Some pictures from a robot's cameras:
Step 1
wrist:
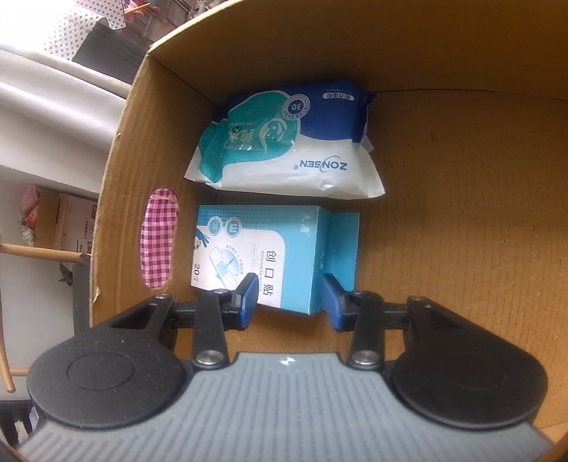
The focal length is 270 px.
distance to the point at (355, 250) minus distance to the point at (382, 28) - 5.3 centimeters.
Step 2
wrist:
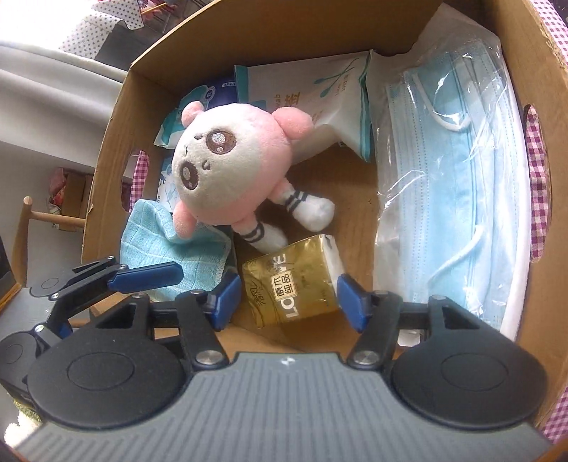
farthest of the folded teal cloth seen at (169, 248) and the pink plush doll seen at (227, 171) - The folded teal cloth.
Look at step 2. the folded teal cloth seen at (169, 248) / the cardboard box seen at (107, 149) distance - 14.2 centimeters.
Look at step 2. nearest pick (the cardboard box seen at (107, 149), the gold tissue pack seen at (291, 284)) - The gold tissue pack.
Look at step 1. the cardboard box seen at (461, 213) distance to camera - 14.6 centimeters.
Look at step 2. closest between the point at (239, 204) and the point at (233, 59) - The point at (239, 204).
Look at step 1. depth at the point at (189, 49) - 13.8 centimeters.
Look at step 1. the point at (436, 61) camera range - 12.9 centimeters.
